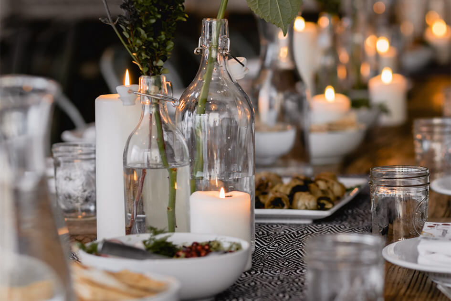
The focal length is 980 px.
* **the clear glass bottle at 217,122 distance from lens:** 1.33 metres
* **depth of the white bowl at 333,145:** 2.27 metres
* **range to the glass drinking glass at 399,200:** 1.38 metres
* **direct distance the white bowl at 333,145–the white plate at 309,214:** 0.76 metres
* **the white pillar candle at 111,161 z-depth:** 1.36 metres
* **Euclidean distance point 438,149 to the white pillar candle at 111,161:** 0.79 metres
